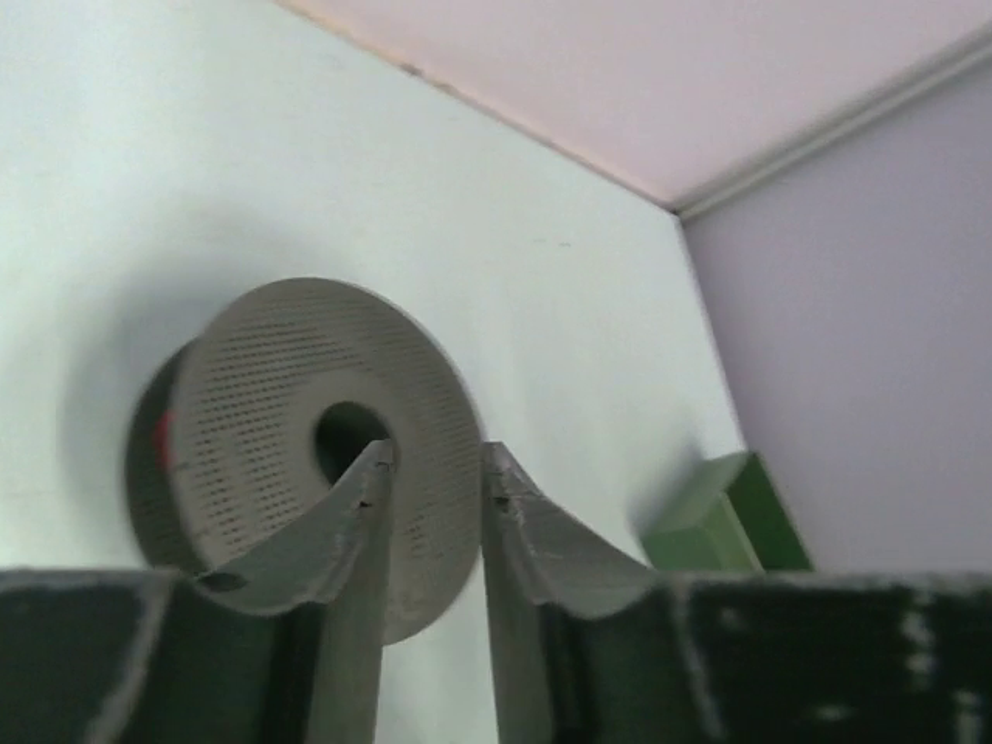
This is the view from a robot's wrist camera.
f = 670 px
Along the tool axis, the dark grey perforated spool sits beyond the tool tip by 6.2 inches.
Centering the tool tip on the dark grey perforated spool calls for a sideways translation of 2.7 inches left.
